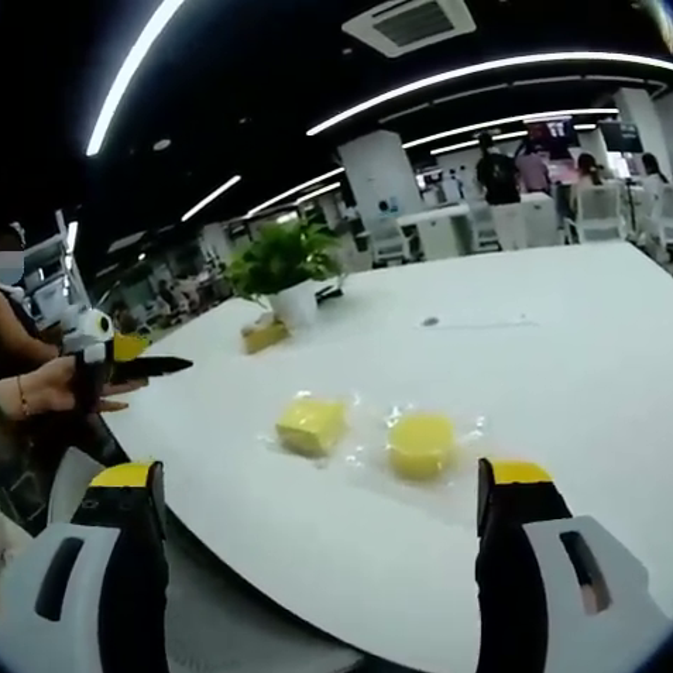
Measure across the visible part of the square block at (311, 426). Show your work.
Actual size ≈ 9.7 cm
Edge pixels: (277, 422), (342, 431)
Size in the image = √((342 - 277)² + (431 - 422)²) = 66 px
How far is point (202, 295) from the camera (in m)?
5.28
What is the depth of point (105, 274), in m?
4.54
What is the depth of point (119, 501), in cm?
6.8
